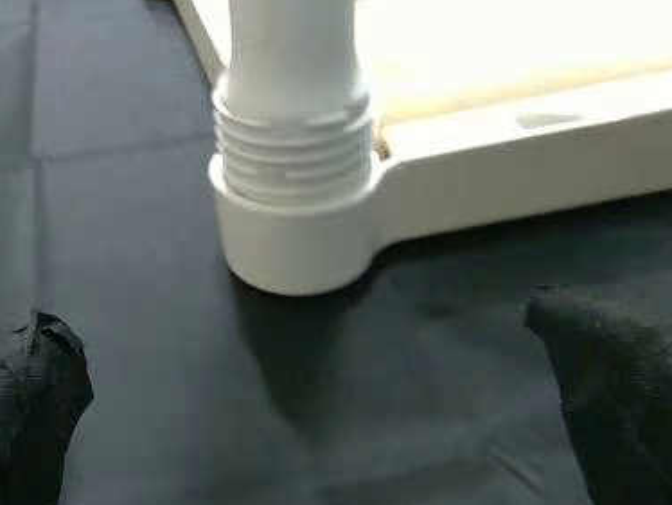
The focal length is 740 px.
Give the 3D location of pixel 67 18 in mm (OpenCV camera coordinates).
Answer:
(-175, -152, 462)

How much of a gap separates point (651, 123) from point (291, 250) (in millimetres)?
130

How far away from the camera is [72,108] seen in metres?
0.357

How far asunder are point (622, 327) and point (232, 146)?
156mm

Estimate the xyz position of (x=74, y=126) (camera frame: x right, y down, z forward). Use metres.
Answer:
(-0.126, -0.060, 0.341)

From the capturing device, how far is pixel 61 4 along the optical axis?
48.4cm

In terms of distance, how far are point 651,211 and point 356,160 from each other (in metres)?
0.123

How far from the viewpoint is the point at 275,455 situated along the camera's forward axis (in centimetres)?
19.0

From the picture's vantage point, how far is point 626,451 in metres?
0.086

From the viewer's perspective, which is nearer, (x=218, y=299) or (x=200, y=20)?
(x=218, y=299)

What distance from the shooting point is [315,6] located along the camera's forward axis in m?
0.198

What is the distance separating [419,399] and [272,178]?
3.07 inches

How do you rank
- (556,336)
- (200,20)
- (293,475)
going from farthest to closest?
(200,20) > (293,475) > (556,336)

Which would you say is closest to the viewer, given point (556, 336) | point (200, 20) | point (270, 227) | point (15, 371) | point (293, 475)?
point (15, 371)

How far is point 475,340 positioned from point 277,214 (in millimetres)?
71

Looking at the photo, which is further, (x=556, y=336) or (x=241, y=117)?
(x=241, y=117)

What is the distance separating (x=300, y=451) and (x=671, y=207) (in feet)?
0.572

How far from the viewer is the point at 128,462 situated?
0.612 ft

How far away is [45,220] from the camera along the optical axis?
0.277m

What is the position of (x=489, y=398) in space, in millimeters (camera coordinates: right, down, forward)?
(42, 41, 207)

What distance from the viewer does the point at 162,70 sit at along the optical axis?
1.287ft

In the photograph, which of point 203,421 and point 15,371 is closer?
point 15,371

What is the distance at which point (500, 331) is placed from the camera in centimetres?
22.8
